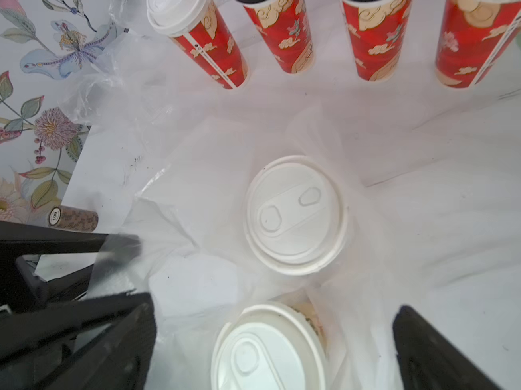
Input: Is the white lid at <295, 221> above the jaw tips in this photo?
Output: Yep.
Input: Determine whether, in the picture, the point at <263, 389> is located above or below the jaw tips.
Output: Below.
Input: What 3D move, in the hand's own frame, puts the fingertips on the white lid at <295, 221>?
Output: Right 1.6 cm, down 3.4 cm and forward 10.2 cm.
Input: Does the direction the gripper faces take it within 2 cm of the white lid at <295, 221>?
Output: Nope.
